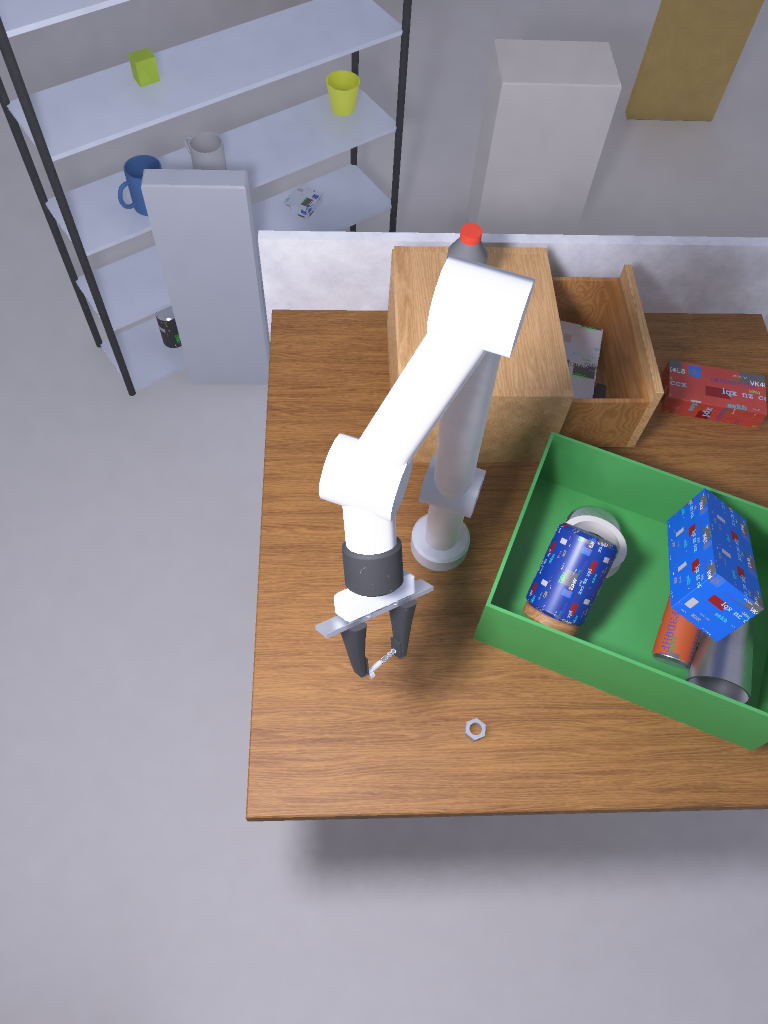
Q: I'd like to know which is nearer the camera: the spot at pixel (x=720, y=106) or the box at (x=712, y=566).
A: The box at (x=712, y=566) is nearer the lens.
Q: Which is more close to camera, the cup at (x=725, y=664) or the spot at pixel (x=75, y=920)?
A: The cup at (x=725, y=664), I think.
Q: How far apart, point to point, are the box at (x=712, y=566) and the jar at (x=569, y=579)?
A: ~175 mm
Q: Tell me if the jar at (x=569, y=579) is nearer to the camera than 600 mm.
A: No.
Q: What is the direct line distance between the spot at pixel (x=503, y=388) and the cup at (x=725, y=664)?
A: About 474 mm, straight-line.
Q: The spot at pixel (x=523, y=438) — depth?
A: Around 1243 mm.
